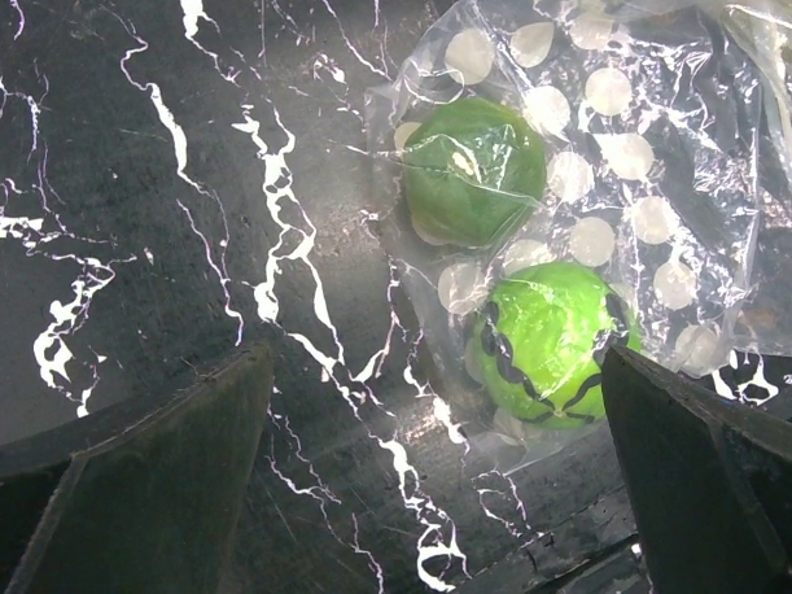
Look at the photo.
**Question:** Tell me how wide the green fruit @ (475,152) is.
**Answer:** 6.8 cm

